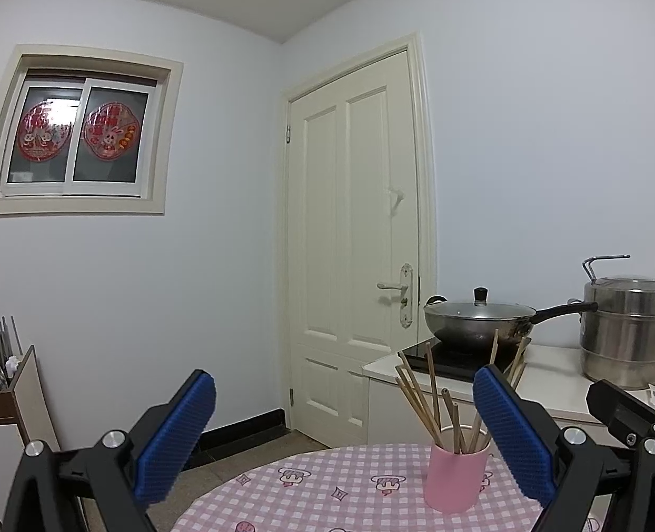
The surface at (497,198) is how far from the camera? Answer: 99.4 centimeters
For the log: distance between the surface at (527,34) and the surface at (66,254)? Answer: 208.8 centimeters
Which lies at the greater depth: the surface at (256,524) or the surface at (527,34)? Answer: the surface at (527,34)
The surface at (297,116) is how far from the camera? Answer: 175.8 centimeters
